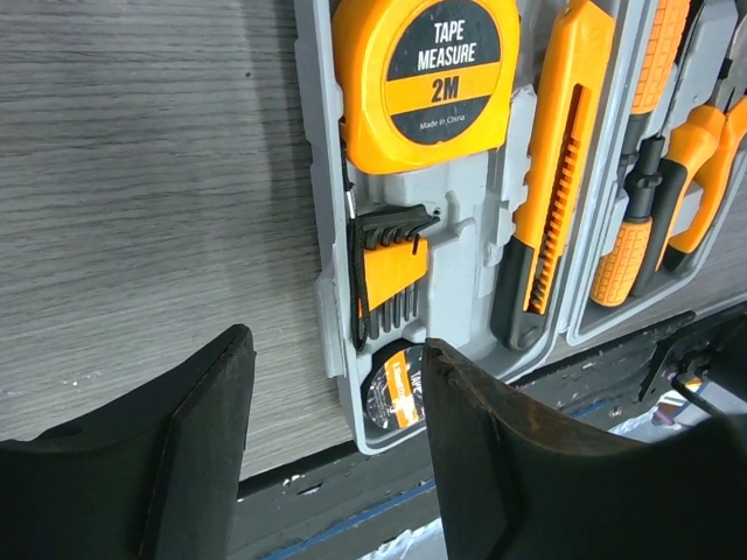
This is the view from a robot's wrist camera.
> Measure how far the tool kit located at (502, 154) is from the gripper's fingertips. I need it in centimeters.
9.6cm.
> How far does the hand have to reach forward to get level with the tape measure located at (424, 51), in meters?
0.054m.
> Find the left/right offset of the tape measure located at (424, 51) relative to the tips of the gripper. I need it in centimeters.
2.5cm to the right.
